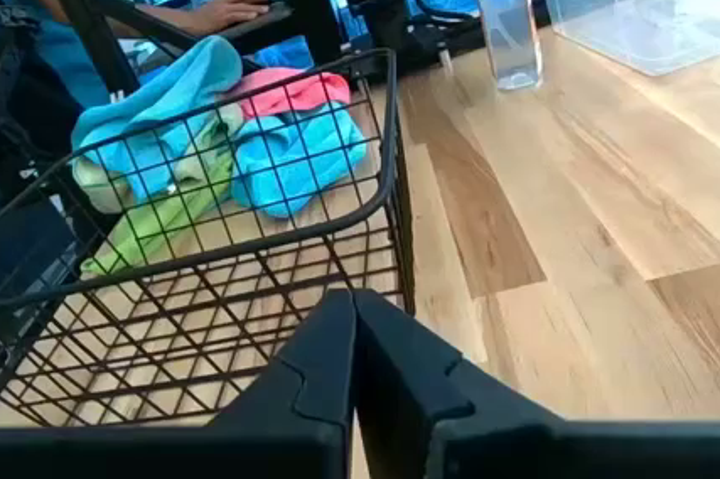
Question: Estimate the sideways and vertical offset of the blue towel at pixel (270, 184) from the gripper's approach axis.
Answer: left 4.4 centimeters, down 9.6 centimeters

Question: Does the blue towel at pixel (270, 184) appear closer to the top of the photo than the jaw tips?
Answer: yes

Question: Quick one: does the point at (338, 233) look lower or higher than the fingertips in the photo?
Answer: higher

